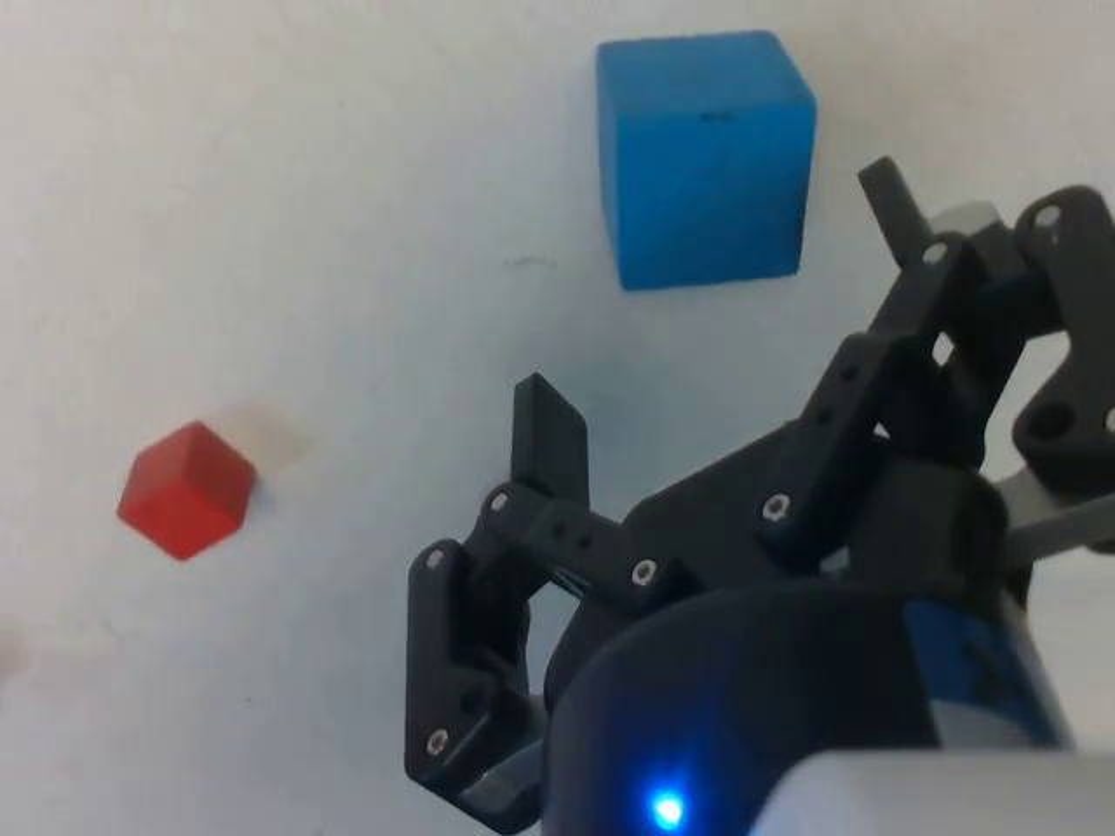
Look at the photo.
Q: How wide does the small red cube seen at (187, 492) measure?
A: 0.043 m
